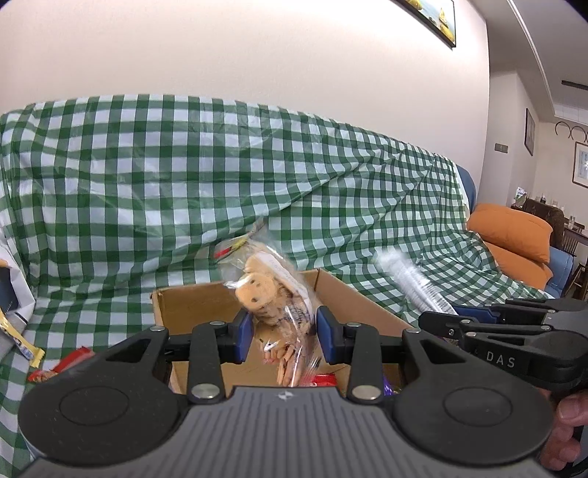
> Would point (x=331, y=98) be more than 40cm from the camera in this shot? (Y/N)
Y
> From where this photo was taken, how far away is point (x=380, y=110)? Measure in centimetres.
approximately 95.5cm
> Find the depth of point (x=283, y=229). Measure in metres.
approximately 0.688m
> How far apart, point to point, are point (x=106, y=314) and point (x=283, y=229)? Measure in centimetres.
approximately 45.6cm
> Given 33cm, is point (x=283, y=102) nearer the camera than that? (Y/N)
N
